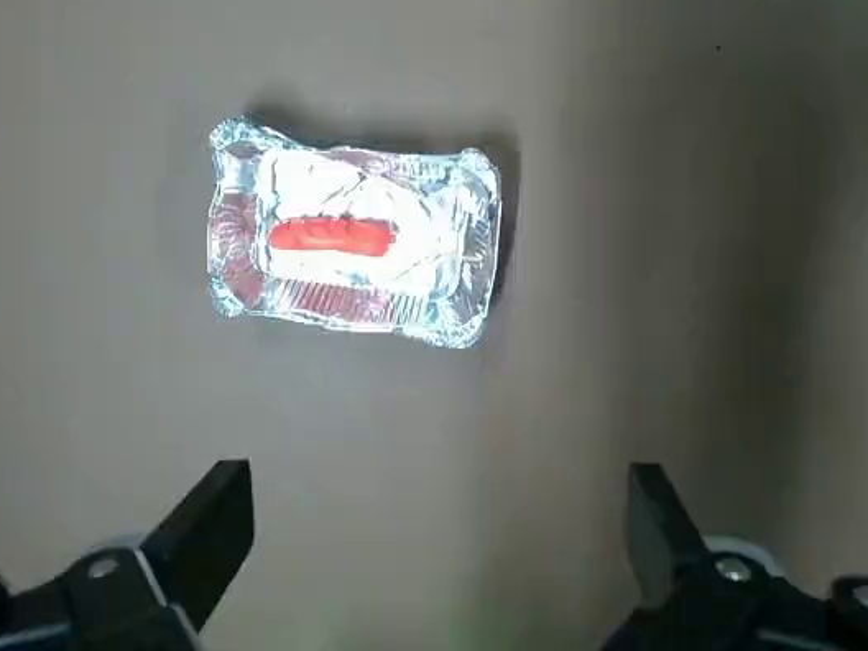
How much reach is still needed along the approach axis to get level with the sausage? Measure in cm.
Along the gripper's pointing direction, the sausage lies ahead of the fingertips by 36.5 cm.
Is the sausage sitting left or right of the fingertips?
For alignment with the sausage, the direction of travel is left.
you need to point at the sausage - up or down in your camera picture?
Per the wrist feed, pointing the jaws at the sausage needs a move up.
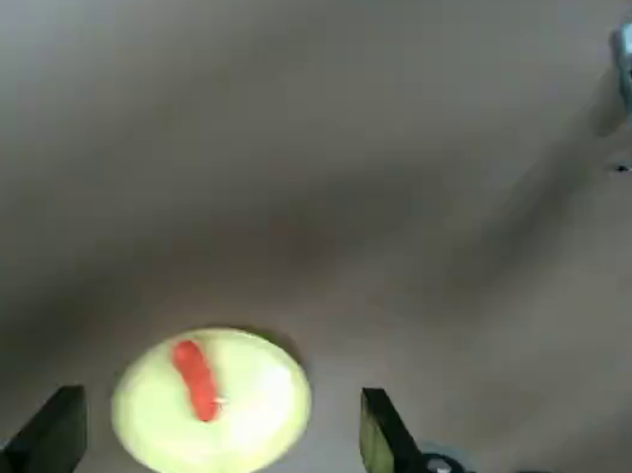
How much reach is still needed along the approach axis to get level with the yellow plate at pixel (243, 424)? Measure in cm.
Along the gripper's pointing direction, the yellow plate lies ahead of the fingertips by 30.0 cm.
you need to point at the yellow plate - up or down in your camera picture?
Per the wrist feed, pointing the jaws at the yellow plate needs a move down.
